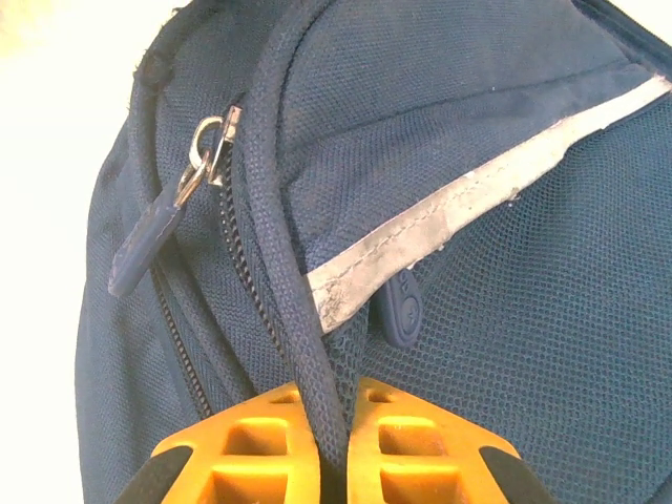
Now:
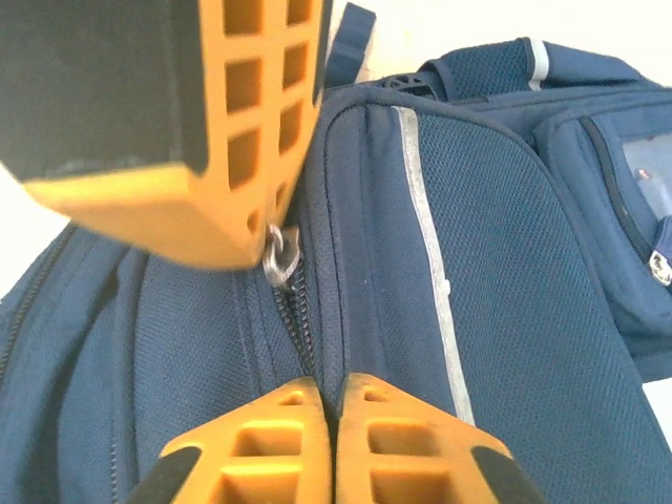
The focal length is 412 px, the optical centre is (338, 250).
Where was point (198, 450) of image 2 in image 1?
on the gripper
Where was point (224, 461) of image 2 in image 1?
on the gripper
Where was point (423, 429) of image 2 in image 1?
on the gripper
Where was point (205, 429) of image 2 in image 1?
on the gripper
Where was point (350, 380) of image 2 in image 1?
moved
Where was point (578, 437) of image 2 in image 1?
out of view
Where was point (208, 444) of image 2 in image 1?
on the gripper
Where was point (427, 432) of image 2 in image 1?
on the gripper
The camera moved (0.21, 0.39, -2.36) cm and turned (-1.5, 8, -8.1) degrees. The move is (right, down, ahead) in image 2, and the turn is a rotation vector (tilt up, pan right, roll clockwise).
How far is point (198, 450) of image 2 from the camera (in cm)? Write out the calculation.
Match in image 1: it moves with the camera, so can't triangulate
Depth ≈ 6.3 cm
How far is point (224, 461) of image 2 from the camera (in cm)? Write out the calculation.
Match in image 1: it moves with the camera, so can't triangulate
Depth ≈ 6.0 cm
